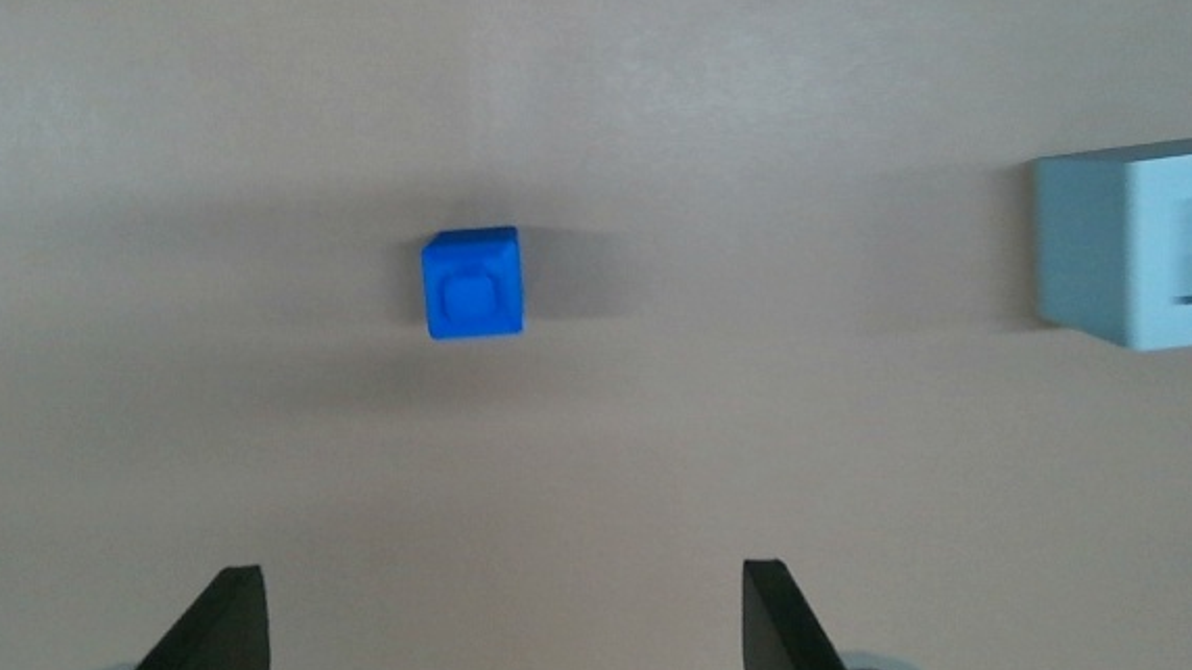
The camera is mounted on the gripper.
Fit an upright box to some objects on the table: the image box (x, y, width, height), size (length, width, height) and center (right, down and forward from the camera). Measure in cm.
- blue cube: [422, 228, 102, 112], [5.0, 4.6, 7.9], [-5.9, -3.0, 41.4] cm

